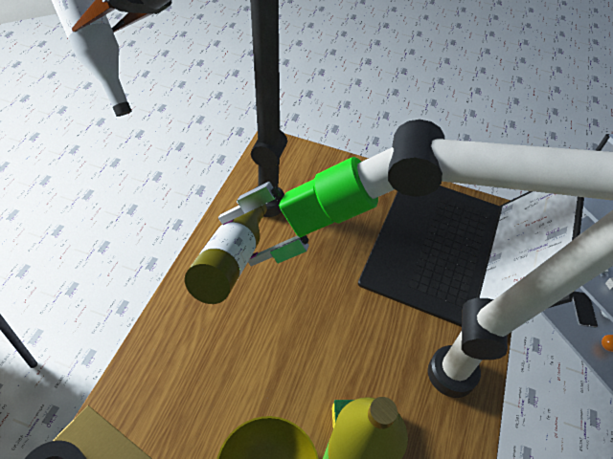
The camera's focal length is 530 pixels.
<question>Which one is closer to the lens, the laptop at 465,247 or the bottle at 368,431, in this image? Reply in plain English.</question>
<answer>The bottle.</answer>
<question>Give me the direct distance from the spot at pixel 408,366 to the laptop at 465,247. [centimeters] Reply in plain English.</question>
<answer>That's roughly 30.3 cm.</answer>
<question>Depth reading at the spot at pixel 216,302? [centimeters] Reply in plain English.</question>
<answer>About 67.4 cm from the camera.</answer>
